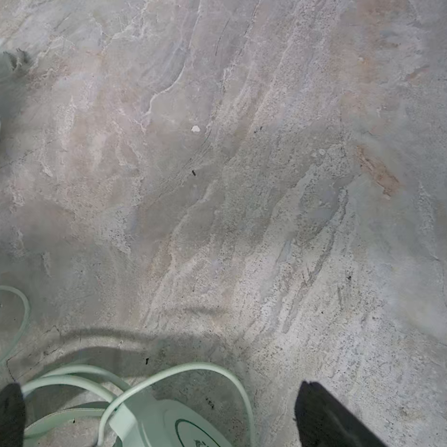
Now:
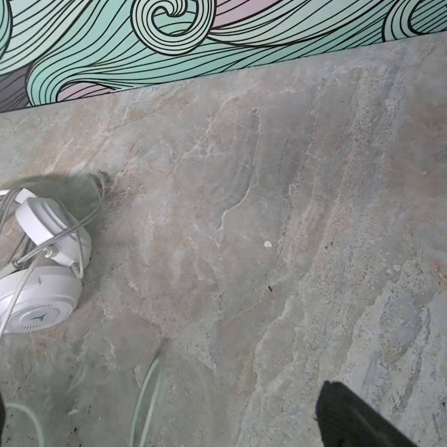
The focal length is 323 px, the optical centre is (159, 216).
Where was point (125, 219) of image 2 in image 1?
[44, 103]
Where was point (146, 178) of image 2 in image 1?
[71, 59]
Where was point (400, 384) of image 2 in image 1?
[311, 261]
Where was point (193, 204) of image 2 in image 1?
[121, 88]
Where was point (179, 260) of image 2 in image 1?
[100, 145]
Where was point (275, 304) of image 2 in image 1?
[197, 188]
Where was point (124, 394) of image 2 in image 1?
[30, 280]
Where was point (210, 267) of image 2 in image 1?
[133, 152]
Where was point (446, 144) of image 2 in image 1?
[386, 30]
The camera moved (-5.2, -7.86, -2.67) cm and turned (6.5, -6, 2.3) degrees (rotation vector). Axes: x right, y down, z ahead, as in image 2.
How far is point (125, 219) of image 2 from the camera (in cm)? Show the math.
Match in image 1: (44, 103)
Lens distortion: small, but non-square pixels can throw off triangulation
Depth by eye ≈ 42.6 cm
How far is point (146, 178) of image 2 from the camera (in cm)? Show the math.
Match in image 1: (71, 59)
Lens distortion: small, but non-square pixels can throw off triangulation
Depth by eye ≈ 44.1 cm
